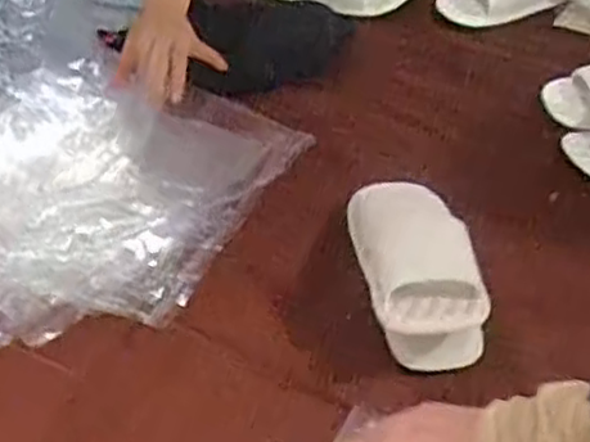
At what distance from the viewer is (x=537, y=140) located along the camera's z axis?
101.8 cm

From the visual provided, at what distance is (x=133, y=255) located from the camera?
85.2cm

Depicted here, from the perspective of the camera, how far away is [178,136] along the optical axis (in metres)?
1.015

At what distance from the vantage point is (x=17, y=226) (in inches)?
33.98

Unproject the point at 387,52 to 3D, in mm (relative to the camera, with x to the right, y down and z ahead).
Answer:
(116, -213, 1123)

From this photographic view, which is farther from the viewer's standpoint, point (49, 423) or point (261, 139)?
point (261, 139)

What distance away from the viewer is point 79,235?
33.76 inches

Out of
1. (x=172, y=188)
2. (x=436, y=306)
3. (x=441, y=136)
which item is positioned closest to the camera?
(x=436, y=306)

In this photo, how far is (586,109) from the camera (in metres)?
0.973

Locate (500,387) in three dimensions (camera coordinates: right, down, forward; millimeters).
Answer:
(174, 141, 760)

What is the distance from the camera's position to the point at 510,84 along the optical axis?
3.475ft

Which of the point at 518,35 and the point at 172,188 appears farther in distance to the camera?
the point at 518,35

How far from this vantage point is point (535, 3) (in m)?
1.168

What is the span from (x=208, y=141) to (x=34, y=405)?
0.366 metres

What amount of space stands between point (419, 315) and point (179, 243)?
254mm

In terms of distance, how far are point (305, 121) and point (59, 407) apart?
0.461m

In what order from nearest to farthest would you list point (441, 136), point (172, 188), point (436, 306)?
point (436, 306) → point (172, 188) → point (441, 136)

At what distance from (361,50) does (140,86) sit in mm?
288

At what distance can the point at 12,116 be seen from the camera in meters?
1.009

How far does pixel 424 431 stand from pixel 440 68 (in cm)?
68.8

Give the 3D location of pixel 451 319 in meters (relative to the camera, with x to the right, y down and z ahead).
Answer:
(0.130, 0.082, 0.744)

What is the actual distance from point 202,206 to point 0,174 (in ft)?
0.858

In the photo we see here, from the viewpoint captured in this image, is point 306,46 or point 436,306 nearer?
point 436,306
